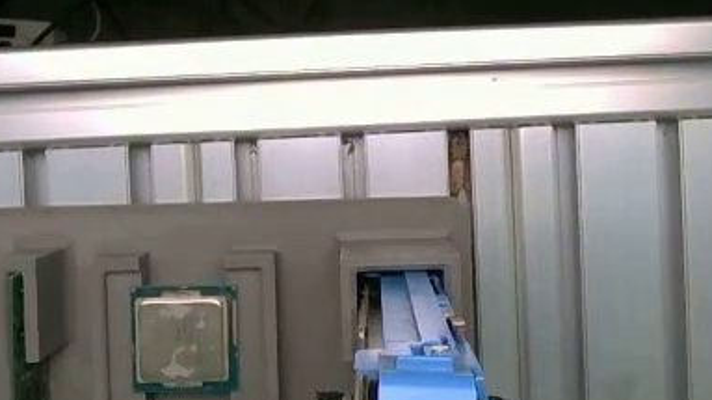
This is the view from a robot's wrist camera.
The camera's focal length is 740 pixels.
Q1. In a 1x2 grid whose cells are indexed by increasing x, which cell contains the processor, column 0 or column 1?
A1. Column 0.

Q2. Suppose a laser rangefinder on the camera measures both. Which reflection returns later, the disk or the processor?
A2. The processor.

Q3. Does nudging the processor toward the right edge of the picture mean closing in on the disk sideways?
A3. Yes.

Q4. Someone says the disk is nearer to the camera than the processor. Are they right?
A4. Yes.

